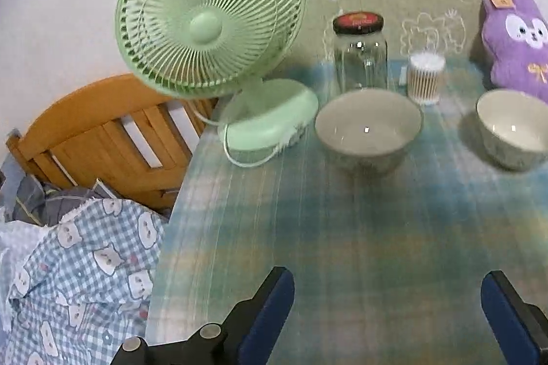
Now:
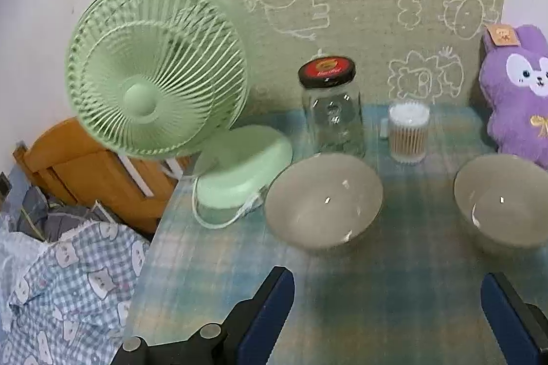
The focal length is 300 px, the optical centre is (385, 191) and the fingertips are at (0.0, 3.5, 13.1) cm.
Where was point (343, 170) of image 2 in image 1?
[380, 103]
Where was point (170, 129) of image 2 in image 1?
[227, 58]
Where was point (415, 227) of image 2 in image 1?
[441, 153]
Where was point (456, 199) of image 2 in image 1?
[481, 119]
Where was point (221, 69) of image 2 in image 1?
out of view
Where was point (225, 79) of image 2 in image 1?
[286, 8]
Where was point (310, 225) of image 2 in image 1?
[357, 142]
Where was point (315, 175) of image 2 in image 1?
[355, 107]
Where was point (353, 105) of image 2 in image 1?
[381, 52]
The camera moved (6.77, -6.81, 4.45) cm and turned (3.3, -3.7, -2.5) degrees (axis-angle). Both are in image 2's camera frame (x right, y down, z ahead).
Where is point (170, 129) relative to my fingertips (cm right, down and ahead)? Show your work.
In image 1: (227, 58)
Lens distortion: too large to triangulate
Estimated depth ≈ 23.4 cm
Right of the camera ≈ -21.2 cm
Down from the camera ≈ -6.1 cm
From the fingertips = (right, down, depth) − fingertips = (-21.2, -6.1, 23.4) − (0.0, 3.5, 13.1) = (-21.2, -9.6, 10.3) cm
Between the fingers? no
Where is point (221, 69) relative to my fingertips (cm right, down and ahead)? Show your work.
In image 1: out of view, so can't triangulate
Estimated depth ≈ 22.5 cm
Right of the camera ≈ -14.9 cm
Down from the camera ≈ -11.0 cm
From the fingertips = (right, down, depth) − fingertips = (-14.9, -11.0, 22.5) − (0.0, 3.5, 13.1) = (-14.9, -14.5, 9.4) cm
Between the fingers? no
